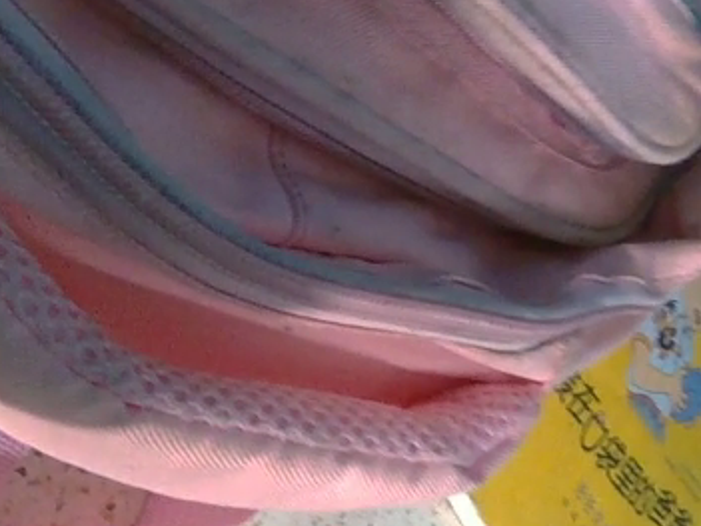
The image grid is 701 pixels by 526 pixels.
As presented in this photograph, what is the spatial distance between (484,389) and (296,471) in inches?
2.13

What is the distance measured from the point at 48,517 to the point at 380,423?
0.071 m

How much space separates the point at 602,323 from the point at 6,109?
0.133 meters

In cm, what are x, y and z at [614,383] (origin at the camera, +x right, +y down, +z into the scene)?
(9.8, 4.4, 28.7)

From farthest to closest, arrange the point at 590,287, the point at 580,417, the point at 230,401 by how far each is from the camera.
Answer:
the point at 580,417 → the point at 590,287 → the point at 230,401

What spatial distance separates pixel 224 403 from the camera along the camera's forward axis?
0.413 ft

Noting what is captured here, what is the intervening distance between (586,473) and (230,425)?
0.192 metres

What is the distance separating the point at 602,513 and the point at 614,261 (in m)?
0.141

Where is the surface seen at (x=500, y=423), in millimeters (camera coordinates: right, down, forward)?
(32, 34, 166)

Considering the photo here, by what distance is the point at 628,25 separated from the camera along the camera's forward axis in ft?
0.591

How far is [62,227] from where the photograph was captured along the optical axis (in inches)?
4.83

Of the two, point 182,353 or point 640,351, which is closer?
point 182,353

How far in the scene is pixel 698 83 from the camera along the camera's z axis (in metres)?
0.199

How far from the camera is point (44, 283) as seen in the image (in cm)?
11.5

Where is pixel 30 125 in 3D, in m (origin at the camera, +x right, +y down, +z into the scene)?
(-0.048, -0.021, 0.116)

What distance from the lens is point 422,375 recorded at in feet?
0.539

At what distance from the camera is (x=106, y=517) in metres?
0.161

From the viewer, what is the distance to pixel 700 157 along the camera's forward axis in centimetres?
21.7

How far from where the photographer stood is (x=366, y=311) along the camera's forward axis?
0.142m

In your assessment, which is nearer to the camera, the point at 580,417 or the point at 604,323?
the point at 604,323

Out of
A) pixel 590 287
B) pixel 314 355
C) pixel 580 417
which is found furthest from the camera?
pixel 580 417

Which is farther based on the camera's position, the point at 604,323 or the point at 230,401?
the point at 604,323

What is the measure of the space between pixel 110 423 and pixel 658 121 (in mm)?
146
